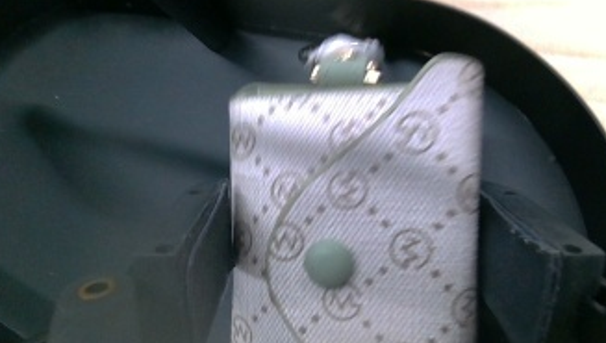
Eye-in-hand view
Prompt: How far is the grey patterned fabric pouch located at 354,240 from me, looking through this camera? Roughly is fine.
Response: About 77 millimetres from the camera.

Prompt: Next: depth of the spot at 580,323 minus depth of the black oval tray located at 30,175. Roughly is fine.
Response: -121 millimetres, approximately.

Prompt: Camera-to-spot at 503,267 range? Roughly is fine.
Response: Roughly 76 millimetres from the viewpoint.

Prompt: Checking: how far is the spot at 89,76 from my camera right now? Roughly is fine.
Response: About 186 millimetres from the camera.

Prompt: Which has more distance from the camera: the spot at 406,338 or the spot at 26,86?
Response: Looks like the spot at 26,86.

